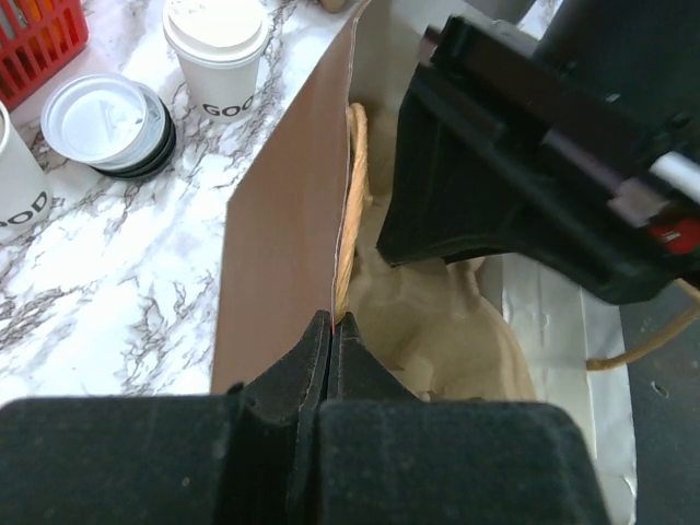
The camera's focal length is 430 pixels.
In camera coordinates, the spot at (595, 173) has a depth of 9.5 cm.
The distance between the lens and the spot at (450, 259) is 21.0 cm.
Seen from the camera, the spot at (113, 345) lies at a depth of 37.8 cm.
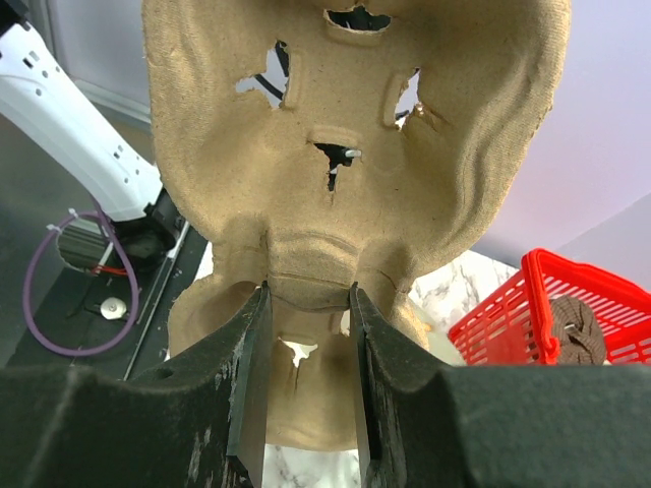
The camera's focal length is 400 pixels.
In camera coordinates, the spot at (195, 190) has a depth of 12.5 cm.
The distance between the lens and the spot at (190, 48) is 10.2 cm.
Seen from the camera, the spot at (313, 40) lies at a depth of 12.6 cm.
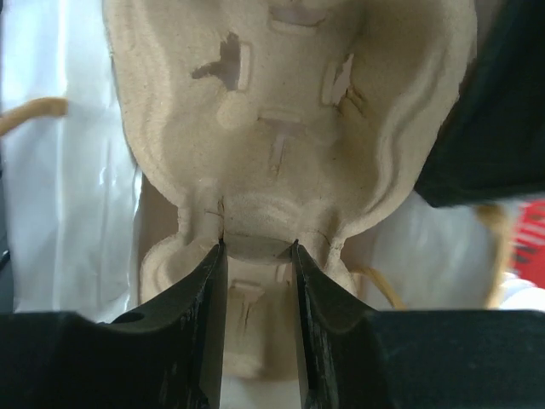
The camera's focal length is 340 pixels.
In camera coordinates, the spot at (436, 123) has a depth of 10.5 cm.
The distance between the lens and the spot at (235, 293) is 15.6 cm.
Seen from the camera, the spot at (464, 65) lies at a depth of 9.5 cm.
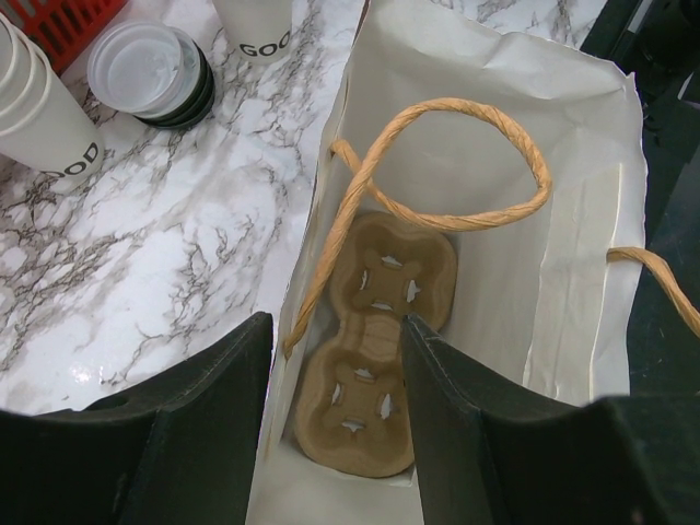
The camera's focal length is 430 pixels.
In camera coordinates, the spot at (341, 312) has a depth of 36.2 cm.
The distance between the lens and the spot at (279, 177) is 43.0 cm.
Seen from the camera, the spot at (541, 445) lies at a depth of 4.5 cm.
